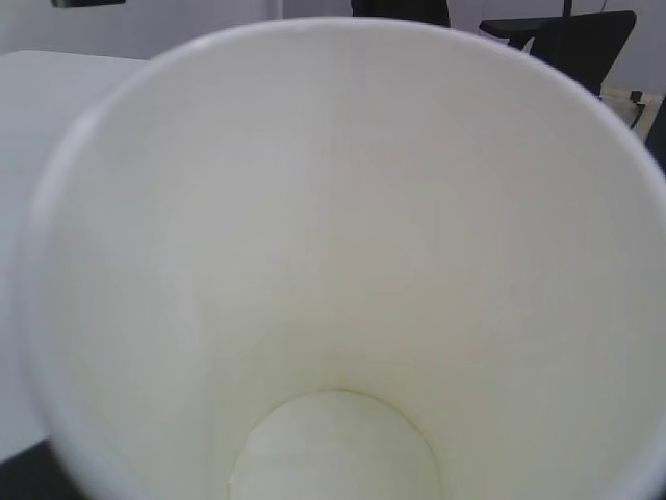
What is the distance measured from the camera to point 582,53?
110.8 centimetres

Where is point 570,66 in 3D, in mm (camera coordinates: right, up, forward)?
(519, 365, 1128)

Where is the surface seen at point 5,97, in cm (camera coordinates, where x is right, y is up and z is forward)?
(-33.5, 13.9, 52.8)

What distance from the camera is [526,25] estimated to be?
3.459 feet

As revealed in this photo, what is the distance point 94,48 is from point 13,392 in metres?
0.653

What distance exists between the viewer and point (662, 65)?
190.2cm

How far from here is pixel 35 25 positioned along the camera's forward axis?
66.9cm

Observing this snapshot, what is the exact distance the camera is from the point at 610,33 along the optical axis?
1.079 metres

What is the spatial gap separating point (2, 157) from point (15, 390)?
0.840 ft

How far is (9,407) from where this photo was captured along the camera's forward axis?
0.840ft

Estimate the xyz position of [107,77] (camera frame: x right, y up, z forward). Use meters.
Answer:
(-0.255, 0.176, 0.584)

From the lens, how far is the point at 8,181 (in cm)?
41.3

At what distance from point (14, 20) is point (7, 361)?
0.535m

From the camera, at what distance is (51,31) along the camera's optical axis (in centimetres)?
69.5

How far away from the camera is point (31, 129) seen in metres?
0.480
